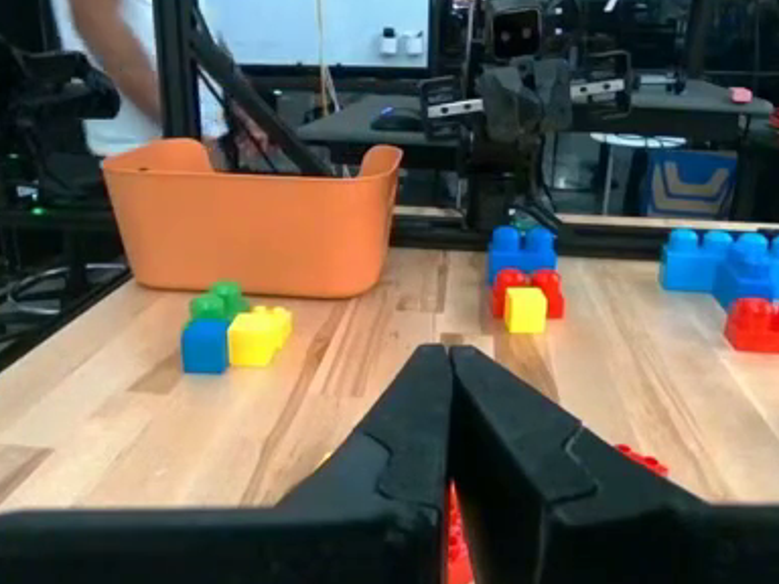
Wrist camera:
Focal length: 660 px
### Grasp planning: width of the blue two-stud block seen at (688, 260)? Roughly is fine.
Approx. 5 cm

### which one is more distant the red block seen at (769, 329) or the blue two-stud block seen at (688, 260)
The blue two-stud block

